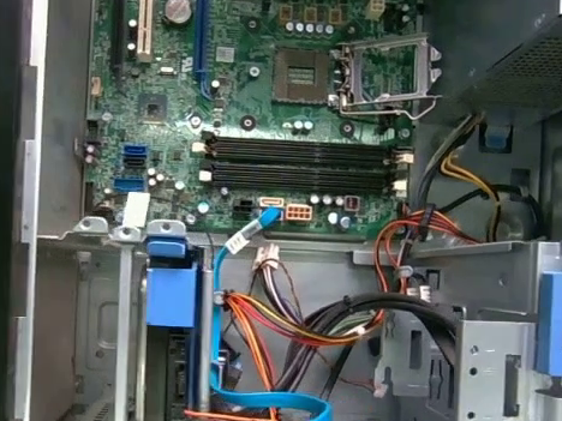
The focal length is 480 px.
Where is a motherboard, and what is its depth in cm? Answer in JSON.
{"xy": [243, 97], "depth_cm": 36.1}
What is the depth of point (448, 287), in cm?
29.8
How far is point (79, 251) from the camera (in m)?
0.372
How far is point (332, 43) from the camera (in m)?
0.361
